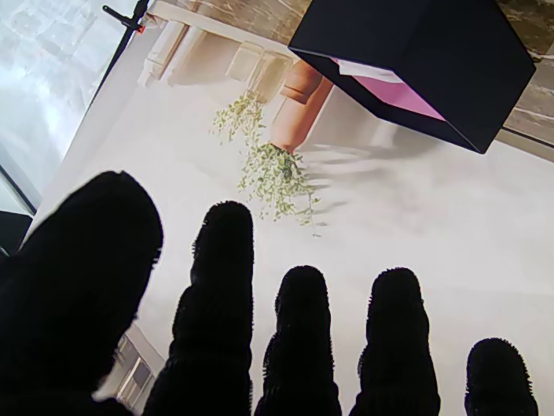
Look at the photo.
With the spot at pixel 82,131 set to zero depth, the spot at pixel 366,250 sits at -50 cm.
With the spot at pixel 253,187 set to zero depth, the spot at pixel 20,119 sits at 118 cm.
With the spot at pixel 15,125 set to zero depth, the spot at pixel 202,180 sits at -112 cm.
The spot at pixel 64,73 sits 185 cm from the camera.
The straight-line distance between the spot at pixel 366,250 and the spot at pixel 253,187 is 25 cm.
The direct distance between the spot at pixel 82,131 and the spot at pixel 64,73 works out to 88 cm.
